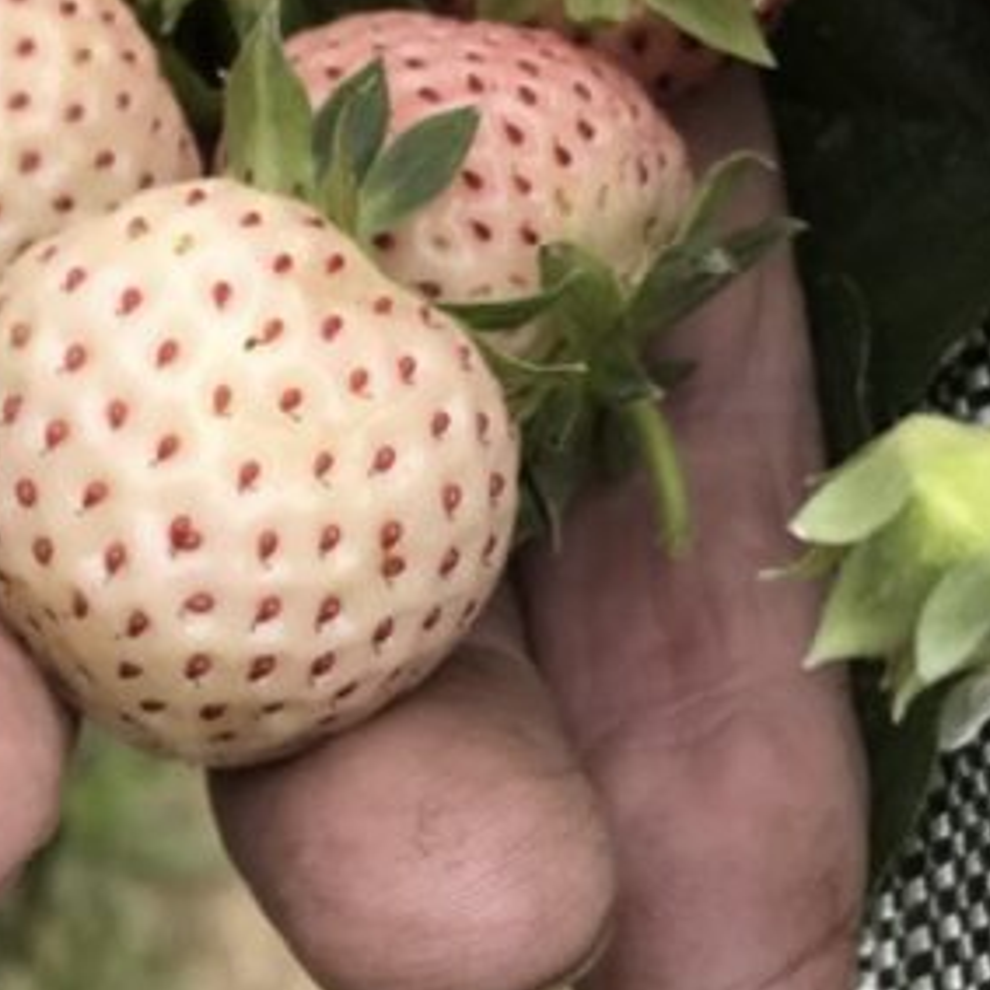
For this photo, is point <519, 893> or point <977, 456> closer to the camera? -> point <977, 456>
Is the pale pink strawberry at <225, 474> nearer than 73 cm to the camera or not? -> yes
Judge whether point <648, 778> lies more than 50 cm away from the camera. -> no
